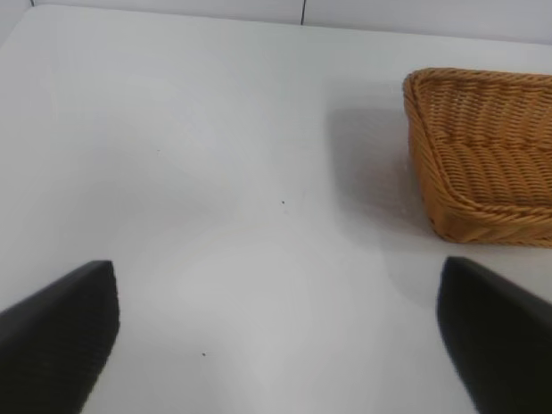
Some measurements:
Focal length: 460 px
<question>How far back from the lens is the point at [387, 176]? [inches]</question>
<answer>19.9 in</answer>
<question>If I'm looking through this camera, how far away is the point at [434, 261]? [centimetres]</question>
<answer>44.0 cm</answer>
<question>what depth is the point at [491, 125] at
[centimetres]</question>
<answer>52.1 cm</answer>
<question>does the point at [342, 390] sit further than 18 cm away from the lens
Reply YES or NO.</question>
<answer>YES</answer>
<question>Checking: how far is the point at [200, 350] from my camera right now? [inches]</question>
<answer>14.6 in</answer>
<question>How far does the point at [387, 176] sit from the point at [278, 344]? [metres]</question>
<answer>0.228 m</answer>
